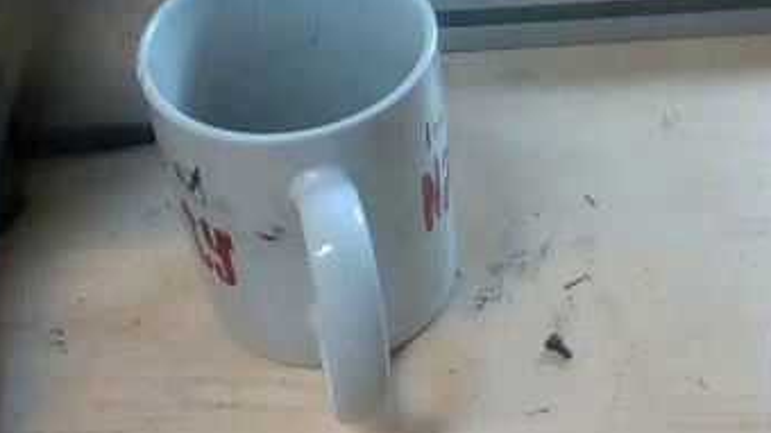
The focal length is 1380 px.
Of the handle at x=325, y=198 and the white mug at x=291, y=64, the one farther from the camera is the white mug.
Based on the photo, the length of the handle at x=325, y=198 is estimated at seven centimetres.
